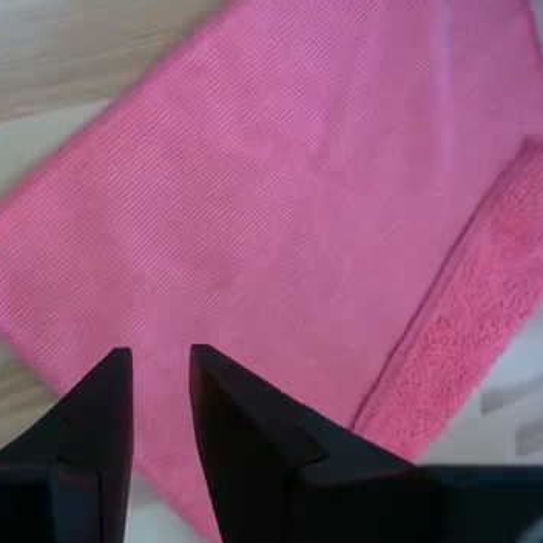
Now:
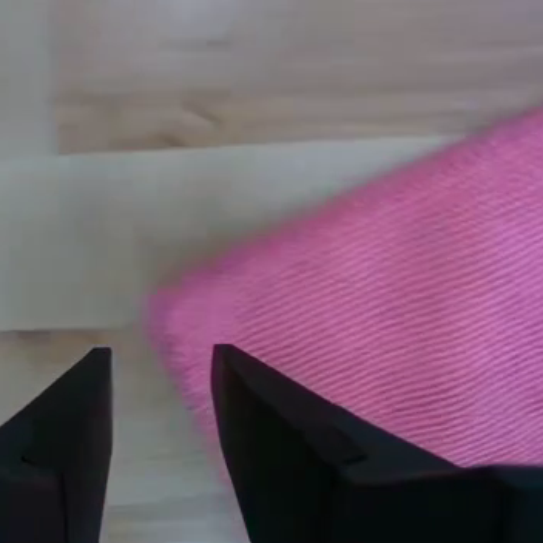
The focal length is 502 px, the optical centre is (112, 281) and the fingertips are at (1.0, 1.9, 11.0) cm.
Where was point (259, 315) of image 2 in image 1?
[6, 260]
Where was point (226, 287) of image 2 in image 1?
out of view
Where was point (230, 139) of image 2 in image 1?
out of view
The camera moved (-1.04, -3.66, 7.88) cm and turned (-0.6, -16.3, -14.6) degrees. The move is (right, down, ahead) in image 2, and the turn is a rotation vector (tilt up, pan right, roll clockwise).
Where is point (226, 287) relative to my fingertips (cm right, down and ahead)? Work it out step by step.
Same point in image 1: out of view, so can't triangulate
Depth ≈ 12.6 cm
Right of the camera = (x - centre x) × depth / focal length = (226 - 112) × 12.6 / 502 = 2.9 cm
Down from the camera = (y - centre y) × depth / focal length = (287 - 281) × 12.6 / 502 = 0.2 cm
From the fingertips = (right, down, depth) - fingertips = (2.9, 0.2, 12.6) - (1.0, 1.9, 11.0) = (1.9, -1.7, 1.6) cm
Between the fingers? no
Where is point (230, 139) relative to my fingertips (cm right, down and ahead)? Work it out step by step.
Same point in image 1: out of view, so can't triangulate
Depth ≈ 11.7 cm
Right of the camera = (x - centre x) × depth / focal length = (230 - 112) × 11.7 / 502 = 2.8 cm
Down from the camera = (y - centre y) × depth / focal length = (139 - 281) × 11.7 / 502 = -3.3 cm
From the fingertips = (right, down, depth) - fingertips = (2.8, -3.3, 11.7) - (1.0, 1.9, 11.0) = (1.8, -5.2, 0.7) cm
Between the fingers? no
